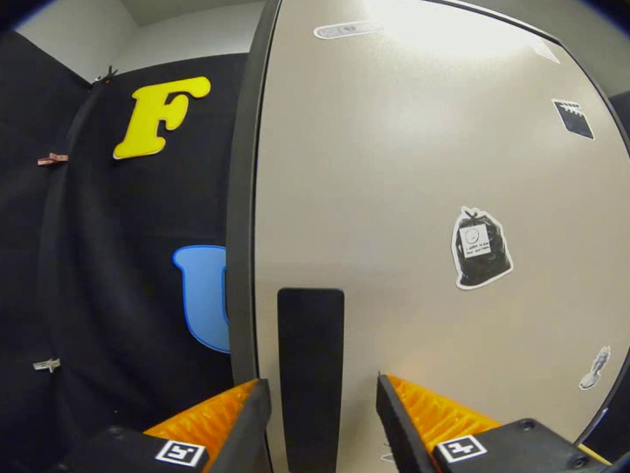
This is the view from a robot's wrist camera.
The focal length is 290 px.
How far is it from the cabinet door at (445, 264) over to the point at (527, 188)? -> 3.4 in.
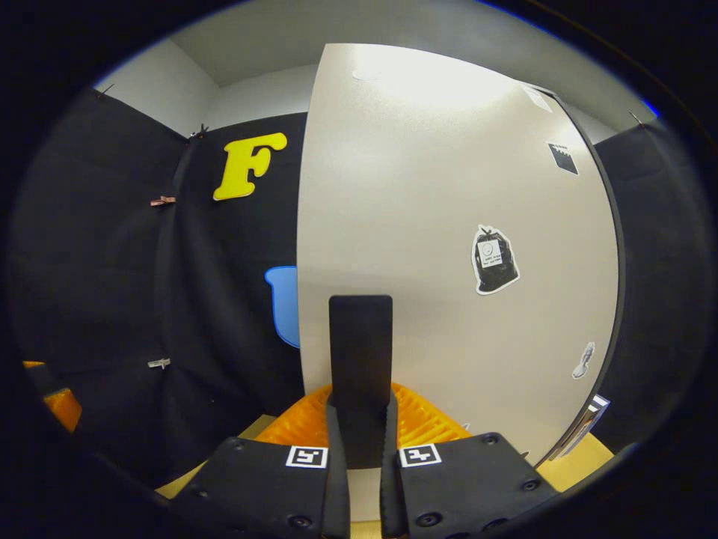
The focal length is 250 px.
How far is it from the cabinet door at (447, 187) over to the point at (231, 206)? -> 32.2 in.
